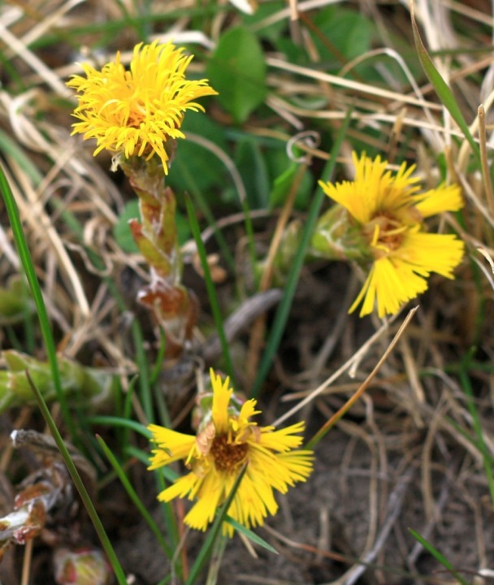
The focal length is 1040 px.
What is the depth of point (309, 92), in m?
0.216
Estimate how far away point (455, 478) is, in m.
0.191
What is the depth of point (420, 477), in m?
0.193
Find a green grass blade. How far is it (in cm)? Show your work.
Location: (296, 266)
Edges: (255, 396), (350, 110)
Span in pixels = √((350 - 255)² + (396 - 110)²) = 301 px
Actual span ≈ 5.5 cm
Depth = focal length × actual span / span in pixels = 1040 × 5.5 / 301 = 19.0 cm
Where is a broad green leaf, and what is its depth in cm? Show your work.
Location: (238, 72)
Edges: (236, 28), (241, 123)
Span in pixels = √((241 - 236)² + (123 - 28)²) = 95 px
Actual span ≈ 1.9 cm
Depth = focal length × actual span / span in pixels = 1040 × 1.9 / 95 = 20.8 cm
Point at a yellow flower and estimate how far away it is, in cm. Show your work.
Location: (229, 459)
Edges: (151, 461), (312, 464)
Span in pixels = √((312 - 151)² + (464 - 461)²) = 161 px
Actual span ≈ 2.5 cm
Depth = focal length × actual span / span in pixels = 1040 × 2.5 / 161 = 16.1 cm
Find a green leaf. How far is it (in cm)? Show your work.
Location: (441, 87)
Edges: (412, 2), (478, 160)
Span in pixels = √((478 - 412)² + (160 - 2)²) = 171 px
Actual span ≈ 2.8 cm
Depth = focal length × actual span / span in pixels = 1040 × 2.8 / 171 = 17.0 cm
